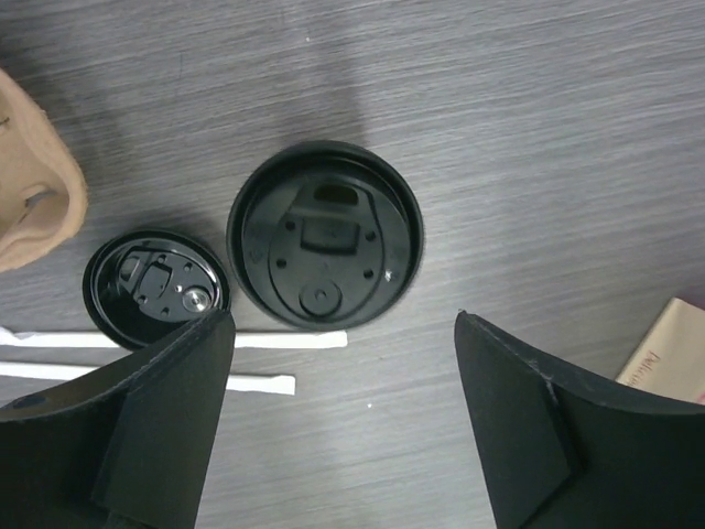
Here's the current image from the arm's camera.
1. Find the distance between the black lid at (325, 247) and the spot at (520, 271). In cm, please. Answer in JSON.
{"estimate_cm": 18.0}
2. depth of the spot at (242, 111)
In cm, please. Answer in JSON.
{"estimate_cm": 25.8}
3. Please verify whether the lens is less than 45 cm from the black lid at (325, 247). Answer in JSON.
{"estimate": true}
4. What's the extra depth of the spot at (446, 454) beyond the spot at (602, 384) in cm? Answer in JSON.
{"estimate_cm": 27.9}
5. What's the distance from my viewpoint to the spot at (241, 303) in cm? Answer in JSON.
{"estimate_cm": 30.1}
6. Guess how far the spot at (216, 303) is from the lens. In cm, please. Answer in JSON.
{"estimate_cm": 28.9}
